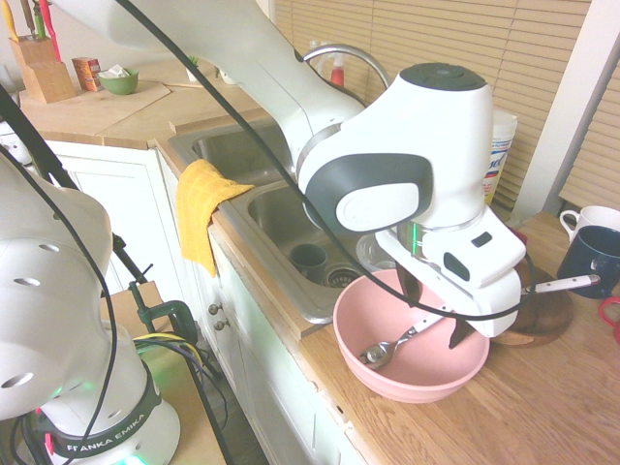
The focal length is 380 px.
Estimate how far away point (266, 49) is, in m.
0.332
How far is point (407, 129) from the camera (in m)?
0.294
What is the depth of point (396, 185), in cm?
29.6
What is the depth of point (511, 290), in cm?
35.6
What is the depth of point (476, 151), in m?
0.307
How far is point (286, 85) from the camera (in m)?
0.359
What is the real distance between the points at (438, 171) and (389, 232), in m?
0.172
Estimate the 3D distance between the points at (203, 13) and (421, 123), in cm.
17.1
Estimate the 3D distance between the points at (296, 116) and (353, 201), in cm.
12.8
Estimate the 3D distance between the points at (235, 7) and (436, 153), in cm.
18.8
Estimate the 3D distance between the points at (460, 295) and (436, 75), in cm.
22.4
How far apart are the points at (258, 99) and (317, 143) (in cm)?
8.8
